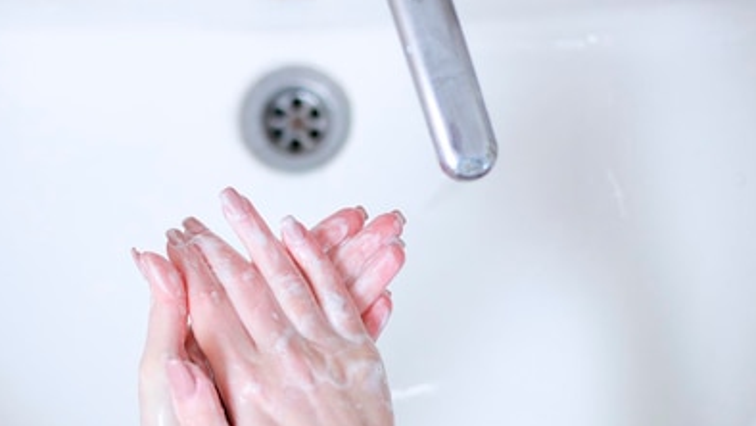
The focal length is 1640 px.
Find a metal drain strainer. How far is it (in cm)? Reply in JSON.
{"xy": [294, 119], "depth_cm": 104.4}
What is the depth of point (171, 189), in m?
1.049
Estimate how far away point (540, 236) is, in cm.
101.5
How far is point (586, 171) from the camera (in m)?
1.005
